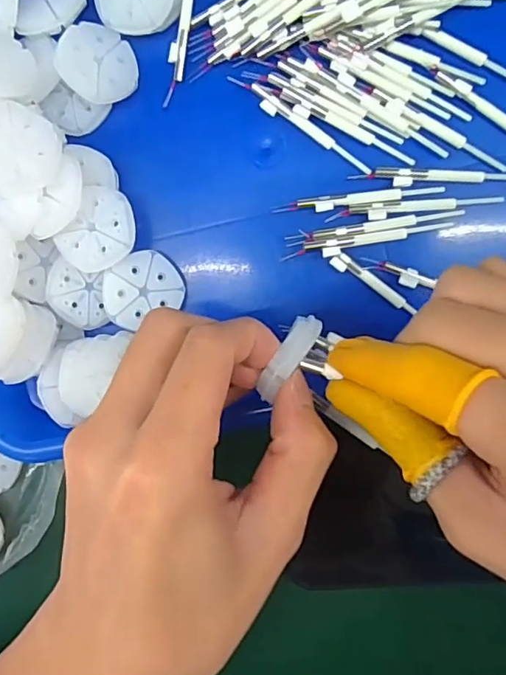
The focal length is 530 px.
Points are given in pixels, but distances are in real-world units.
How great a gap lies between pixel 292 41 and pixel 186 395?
0.177m

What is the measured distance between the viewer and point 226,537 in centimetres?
16.8

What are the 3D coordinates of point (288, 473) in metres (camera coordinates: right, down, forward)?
(0.011, 0.046, 0.182)

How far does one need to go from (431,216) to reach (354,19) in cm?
9.3

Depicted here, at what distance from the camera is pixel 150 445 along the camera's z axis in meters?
0.152

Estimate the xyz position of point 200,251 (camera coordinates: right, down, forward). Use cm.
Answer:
(-2.6, -4.3, 26.0)

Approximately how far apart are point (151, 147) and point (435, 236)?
0.143 metres

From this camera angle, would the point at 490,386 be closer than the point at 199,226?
Yes

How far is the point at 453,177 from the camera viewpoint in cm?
24.8

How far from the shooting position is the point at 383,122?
0.245 metres

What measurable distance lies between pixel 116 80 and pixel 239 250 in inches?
3.91

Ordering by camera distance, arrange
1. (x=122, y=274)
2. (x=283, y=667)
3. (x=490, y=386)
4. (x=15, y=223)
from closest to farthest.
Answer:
(x=490, y=386) → (x=15, y=223) → (x=122, y=274) → (x=283, y=667)

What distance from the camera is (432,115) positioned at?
0.803ft

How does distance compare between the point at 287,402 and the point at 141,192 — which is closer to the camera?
the point at 287,402

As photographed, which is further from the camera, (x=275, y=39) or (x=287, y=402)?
(x=275, y=39)

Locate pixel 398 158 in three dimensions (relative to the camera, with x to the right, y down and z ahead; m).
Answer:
(0.067, -0.083, 0.248)

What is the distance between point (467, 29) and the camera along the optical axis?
0.241 metres

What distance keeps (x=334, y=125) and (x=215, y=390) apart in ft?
0.489

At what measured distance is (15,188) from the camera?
0.213m

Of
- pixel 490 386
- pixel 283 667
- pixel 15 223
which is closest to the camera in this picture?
pixel 490 386

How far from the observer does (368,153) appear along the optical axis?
248 millimetres

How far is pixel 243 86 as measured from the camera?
24.7 centimetres

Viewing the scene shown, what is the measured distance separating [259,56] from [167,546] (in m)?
0.212
